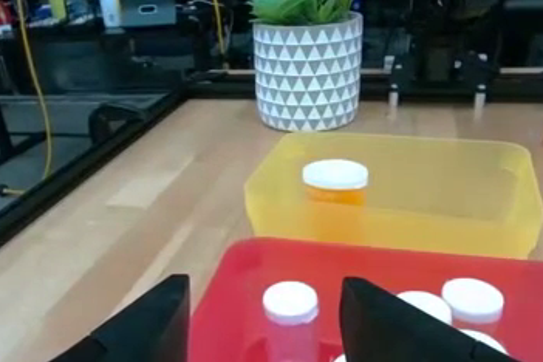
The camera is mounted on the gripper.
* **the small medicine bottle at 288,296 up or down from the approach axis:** Down.
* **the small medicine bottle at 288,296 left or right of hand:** Right.
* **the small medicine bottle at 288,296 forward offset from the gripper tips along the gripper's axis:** 12 centimetres.
